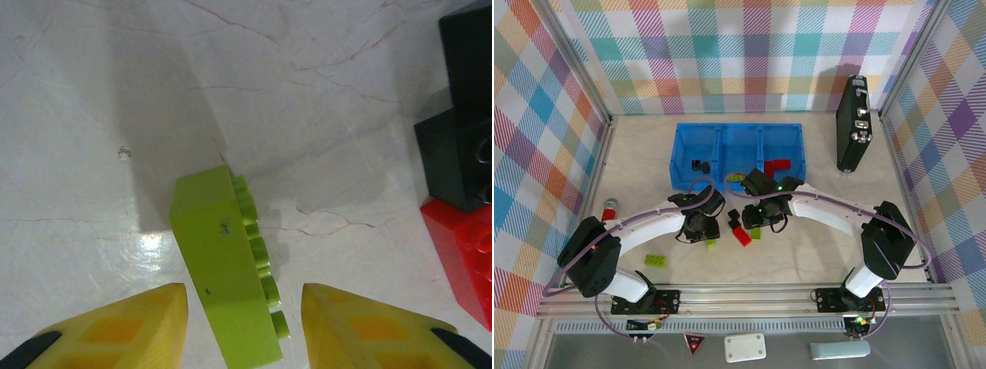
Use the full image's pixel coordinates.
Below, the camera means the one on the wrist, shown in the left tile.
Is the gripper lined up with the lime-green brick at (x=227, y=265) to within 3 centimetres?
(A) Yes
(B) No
(A)
